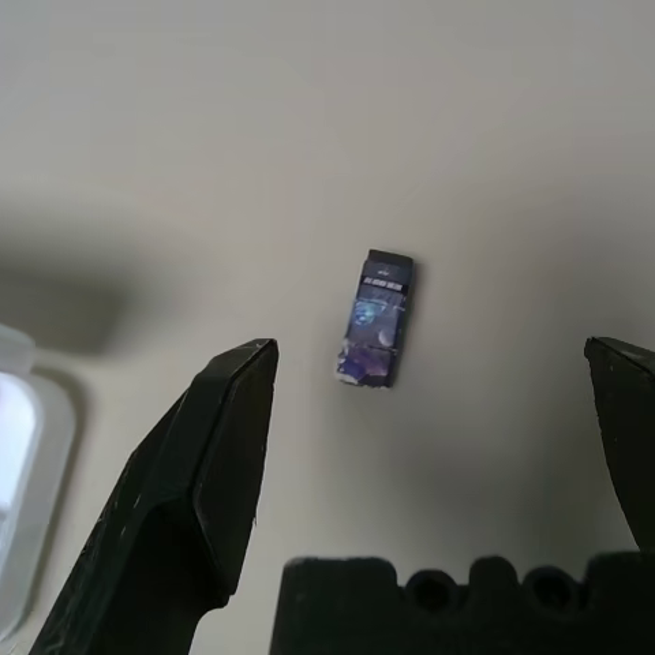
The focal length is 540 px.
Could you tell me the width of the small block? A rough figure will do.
approximately 18 mm
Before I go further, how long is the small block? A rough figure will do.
approximately 42 mm
